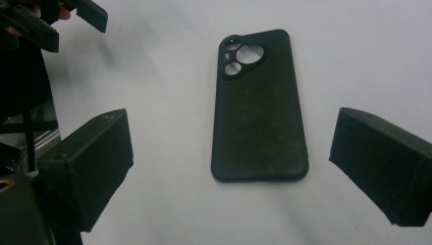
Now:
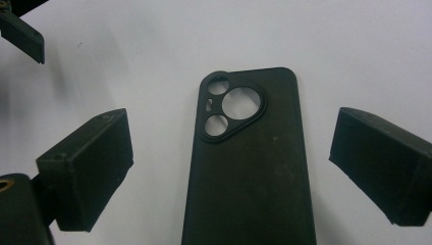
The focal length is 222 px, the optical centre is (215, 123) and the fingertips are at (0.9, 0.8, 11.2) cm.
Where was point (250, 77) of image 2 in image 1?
[255, 37]
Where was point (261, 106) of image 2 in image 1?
[264, 54]
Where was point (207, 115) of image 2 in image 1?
[225, 63]
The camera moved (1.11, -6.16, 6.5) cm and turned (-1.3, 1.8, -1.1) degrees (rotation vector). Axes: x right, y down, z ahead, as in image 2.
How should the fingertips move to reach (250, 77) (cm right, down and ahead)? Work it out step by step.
Match in image 1: (255, 37)
Lens distortion: small
Without the rotation = (255, 37) rotated by (1.3, -1.8, 1.1) degrees = (250, 32)
Shift in y = 32 − 77 = -45 px
Pixels from centre = 32 − 123 = -91 px
Depth = (focal length × move down − pixels from centre × move ahead) / shift = (222 × (-6.16) − (-91) × 6.5) / (-45) = (-1367.52 − (-591.5)) / (-45) = -776.02 / (-45) = 17.2 cm
Right of the camera = (x − centre x) × depth / focal length = (250 − 215) × 17.2 / 222 = 2.7 cm
Down from the camera = (y − centre y) × depth / focal length = (77 − 123) × 17.2 / 222 = -3.6 cm
Offset = (right, down, depth) − fingertips = (2.7, -3.6, 17.2) − (0.9, 0.8, 11.2) = (1.8, -4.4, 6.0) cm
Would closing now pinch that exact spot? no
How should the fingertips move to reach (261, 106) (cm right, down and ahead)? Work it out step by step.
Match in image 1: (264, 54)
Lens distortion: small
Without the rotation = (264, 54) rotated by (1.3, -1.8, 1.1) degrees = (258, 50)
Shift in y = 50 − 106 = -56 px
Pixels from centre = 50 − 123 = -73 px
Depth = (focal length × move down − pixels from centre × move ahead) / shift = (222 × (-6.16) − (-73) × 6.5) / (-56) = (-1367.52 − (-474.5)) / (-56) = -893.02 / (-56) = 15.9 cm
Right of the camera = (x − centre x) × depth / focal length = (261 − 215) × 15.9 / 222 = 3.3 cm
Down from the camera = (y − centre y) × depth / focal length = (106 − 123) × 15.9 / 222 = -1.2 cm
Offset = (right, down, depth) − fingertips = (3.3, -1.2, 15.9) − (0.9, 0.8, 11.2) = (2.4, -2.0, 4.7) cm
Would closing now pinch that exact spot? no
